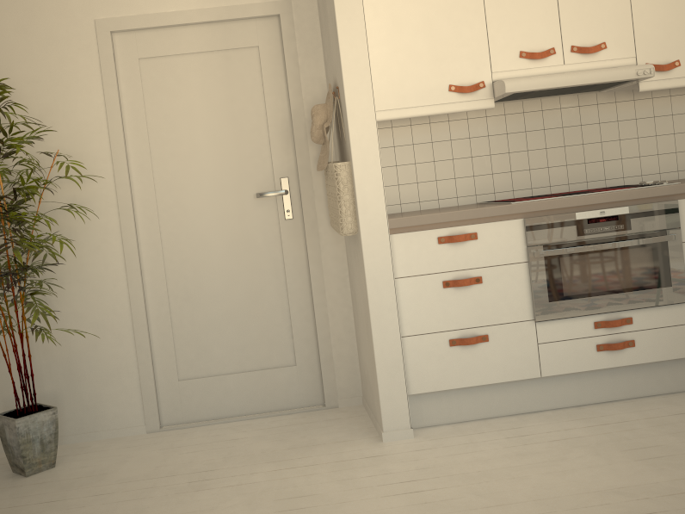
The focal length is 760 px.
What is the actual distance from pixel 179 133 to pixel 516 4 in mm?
1706

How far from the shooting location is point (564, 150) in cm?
390

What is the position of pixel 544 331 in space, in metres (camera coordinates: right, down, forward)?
(0.87, 0.32, 3.37)

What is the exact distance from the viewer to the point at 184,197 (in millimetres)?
3736

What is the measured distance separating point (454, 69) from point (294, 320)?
4.72 ft

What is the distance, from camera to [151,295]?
3742 mm

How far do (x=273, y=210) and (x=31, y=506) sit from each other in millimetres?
1698

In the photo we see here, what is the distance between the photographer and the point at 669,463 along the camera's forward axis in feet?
8.98

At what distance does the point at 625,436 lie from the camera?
3040 mm

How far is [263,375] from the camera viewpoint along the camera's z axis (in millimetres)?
3834

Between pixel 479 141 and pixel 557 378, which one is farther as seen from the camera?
pixel 479 141

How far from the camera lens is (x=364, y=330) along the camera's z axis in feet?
11.4

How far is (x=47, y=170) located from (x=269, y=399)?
1.57 m

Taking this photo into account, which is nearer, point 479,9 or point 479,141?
point 479,9

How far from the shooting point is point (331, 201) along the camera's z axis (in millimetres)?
3472

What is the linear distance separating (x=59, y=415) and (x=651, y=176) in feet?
10.5

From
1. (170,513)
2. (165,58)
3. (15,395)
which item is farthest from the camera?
(165,58)

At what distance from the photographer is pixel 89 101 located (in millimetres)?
3614

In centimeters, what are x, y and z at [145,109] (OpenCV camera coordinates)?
(-97, -72, 368)

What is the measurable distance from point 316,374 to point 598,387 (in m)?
1.33

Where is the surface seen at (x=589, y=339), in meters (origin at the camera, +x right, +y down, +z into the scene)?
(1.07, 0.36, 3.39)

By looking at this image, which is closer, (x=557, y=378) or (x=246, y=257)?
(x=557, y=378)

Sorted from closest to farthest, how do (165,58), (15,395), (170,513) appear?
1. (170,513)
2. (15,395)
3. (165,58)
